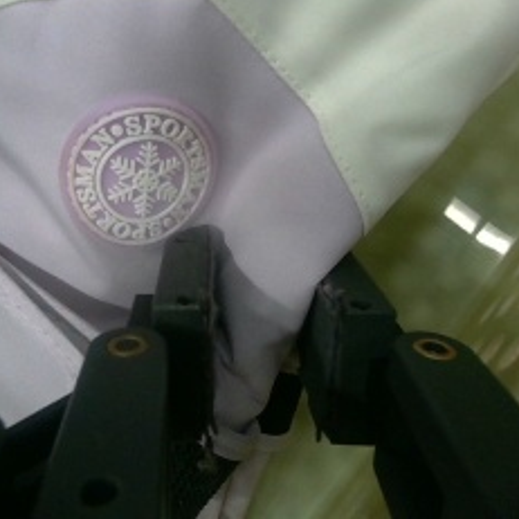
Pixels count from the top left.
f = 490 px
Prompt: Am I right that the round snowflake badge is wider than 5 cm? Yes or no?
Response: No.

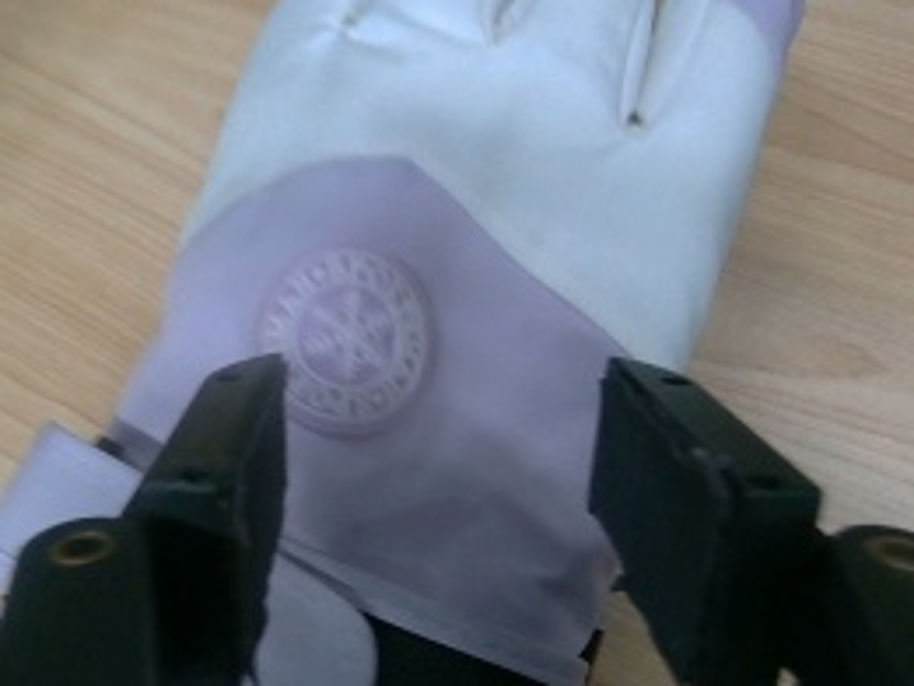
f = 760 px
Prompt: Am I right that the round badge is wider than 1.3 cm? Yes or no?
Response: Yes.

